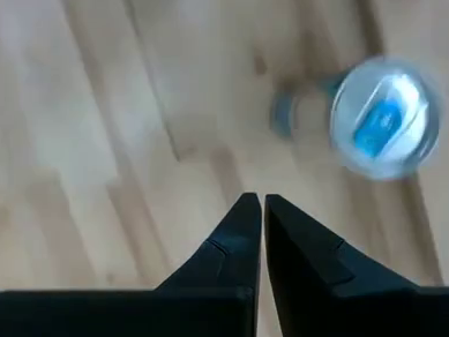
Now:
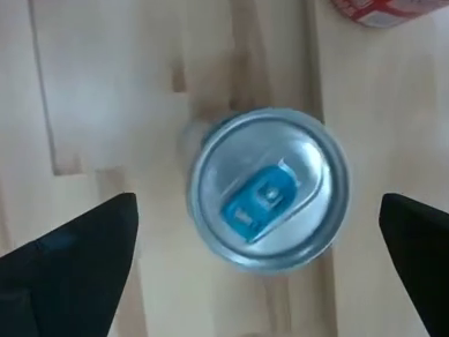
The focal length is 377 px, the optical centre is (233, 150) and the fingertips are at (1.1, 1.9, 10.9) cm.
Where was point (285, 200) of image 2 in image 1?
[396, 121]
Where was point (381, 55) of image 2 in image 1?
[431, 8]
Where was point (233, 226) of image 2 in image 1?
[365, 148]
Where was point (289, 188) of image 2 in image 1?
[397, 113]
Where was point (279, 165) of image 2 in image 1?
[387, 100]
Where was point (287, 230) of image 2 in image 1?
[403, 142]
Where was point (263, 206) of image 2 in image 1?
[382, 129]
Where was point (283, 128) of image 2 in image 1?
[386, 73]
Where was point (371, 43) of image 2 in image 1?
[419, 0]
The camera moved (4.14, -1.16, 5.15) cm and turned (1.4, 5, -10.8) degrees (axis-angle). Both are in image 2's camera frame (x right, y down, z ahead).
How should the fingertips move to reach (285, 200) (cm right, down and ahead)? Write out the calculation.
Match in image 1: (396, 121)
Lens distortion: small
Without the rotation = (396, 121) rotated by (-1.4, -5, 10.8) degrees = (360, 158)
Disparity in x = 360 - 285 = 75 px
Pixels from centre = 360 - 233 = 127 px
Depth = (focal length * move right - pixels from centre * move ahead) / disparity = (377 * 4.14 - 127 * 5.15) / 75 = (1560.78 - 654.05) / 75 = 906.73 / 75 = 12.1 cm
Right of the camera = (x - centre x) * depth / focal length = (285 - 233) * 12.1 / 377 = 1.7 cm
Down from the camera = (y - centre y) * depth / focal length = (200 - 150) * 12.1 / 377 = 1.6 cm
Offset = (right, down, depth) - fingertips = (1.7, 1.6, 12.1) - (1.1, 1.9, 10.9) = (0.6, -0.3, 1.2) cm
Is that point where the fingertips would close? maybe
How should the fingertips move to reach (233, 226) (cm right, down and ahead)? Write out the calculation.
Match in image 1: (365, 148)
Lens distortion: small
Without the rotation = (365, 148) rotated by (-1.4, -5, 10.8) degrees = (327, 178)
Disparity in x = 327 - 233 = 94 px
Pixels from centre = 327 - 233 = 94 px
Depth = (focal length * move right - pixels from centre * move ahead) / disparity = (377 * 4.14 - 94 * 5.15) / 94 = (1560.78 - 484.1) / 94 = 1076.68 / 94 = 11.5 cm
Right of the camera = (x - centre x) * depth / focal length = (233 - 233) * 11.5 / 377 = 0.0 cm
Down from the camera = (y - centre y) * depth / focal length = (226 - 150) * 11.5 / 377 = 2.3 cm
Offset = (right, down, depth) - fingertips = (0.0, 2.3, 11.5) - (1.1, 1.9, 10.9) = (-1.1, 0.4, 0.6) cm
Is that point where the fingertips would close? yes
